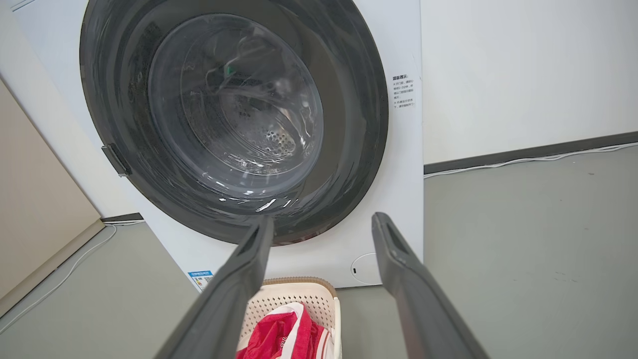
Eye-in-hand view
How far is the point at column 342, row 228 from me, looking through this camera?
Its depth is about 51.4 centimetres.
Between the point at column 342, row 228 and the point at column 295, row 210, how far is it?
roughly 11.9 centimetres
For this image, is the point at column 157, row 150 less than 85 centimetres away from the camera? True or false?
True
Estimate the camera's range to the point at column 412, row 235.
The depth is 51.0 centimetres.
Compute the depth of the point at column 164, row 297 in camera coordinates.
Close to 67.7 centimetres.
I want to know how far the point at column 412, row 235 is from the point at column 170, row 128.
~52.3 centimetres
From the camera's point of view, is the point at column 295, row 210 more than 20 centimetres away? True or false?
True
